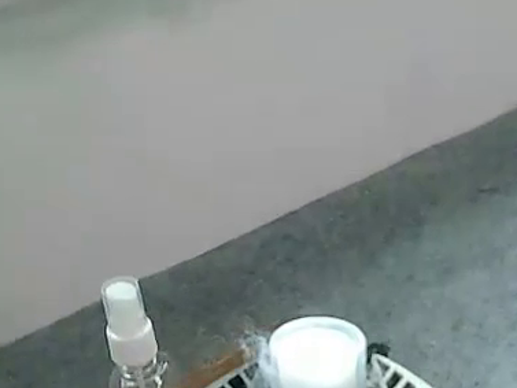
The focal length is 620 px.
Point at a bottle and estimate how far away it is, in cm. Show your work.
Location: (140, 362)
Endpoints: (110, 351), (158, 347)
Size in pixels = sqrt((158 - 110)^2 + (351 - 347)^2) = 48 px
Real size: about 2.2 cm
Depth = focal length * real size / size in pixels = 620 * 2.2 / 48 = 28.4 cm
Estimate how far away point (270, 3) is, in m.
0.459
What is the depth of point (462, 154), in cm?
61.6
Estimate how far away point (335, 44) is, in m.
0.509
